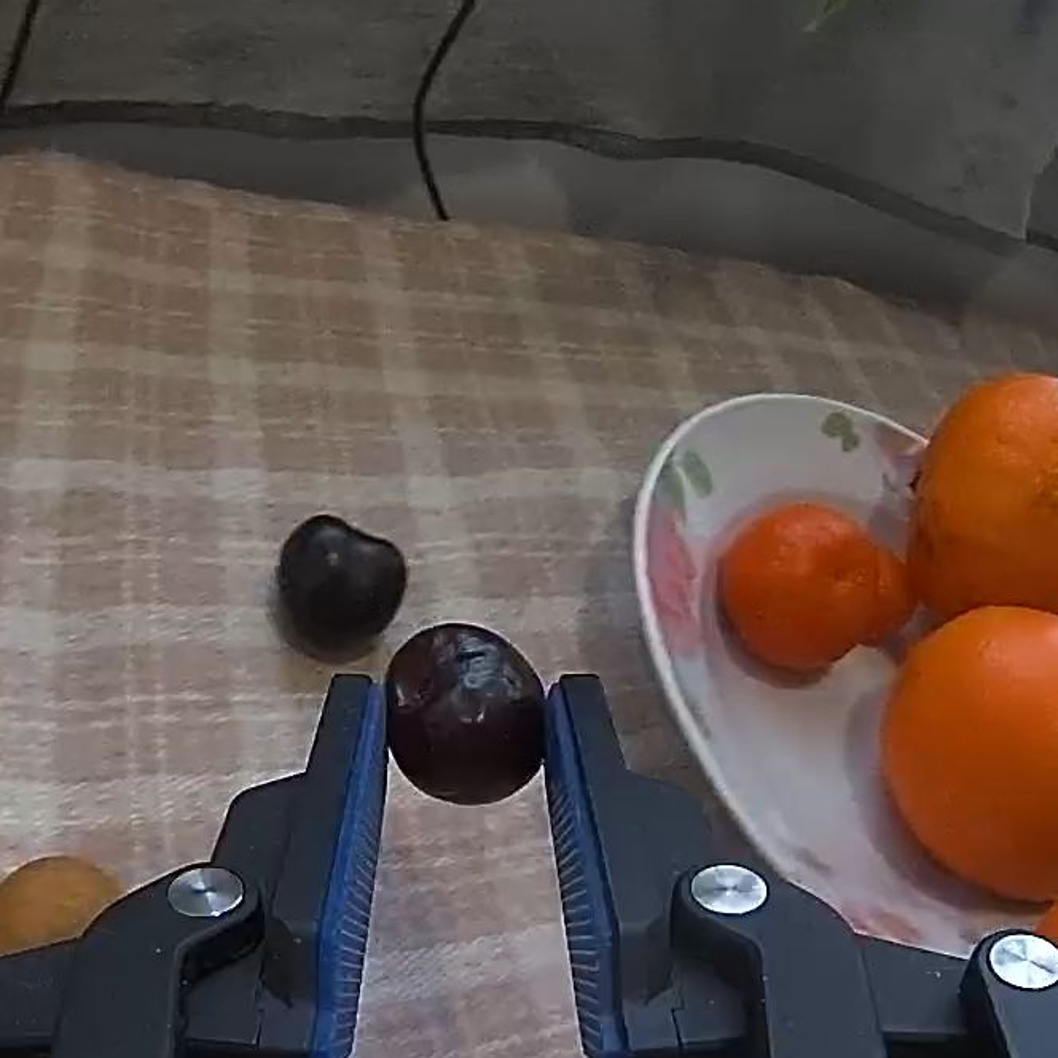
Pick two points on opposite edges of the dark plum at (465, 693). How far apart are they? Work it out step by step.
Real size ~ 2.3 cm
Edge pixels: (465, 625), (465, 803)
Size in the image = 803 - 625 = 178 px
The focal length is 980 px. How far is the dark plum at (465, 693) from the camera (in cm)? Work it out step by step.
Depth = focal length * real size / size in the image = 980 * 2.3 / 178 = 12.7 cm
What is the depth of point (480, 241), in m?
0.339
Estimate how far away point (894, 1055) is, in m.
0.065
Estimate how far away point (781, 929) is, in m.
0.073
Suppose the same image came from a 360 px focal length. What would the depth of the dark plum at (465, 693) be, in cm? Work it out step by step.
Depth = focal length * real size / size in the image = 360 * 2.3 / 178 = 4.7 cm
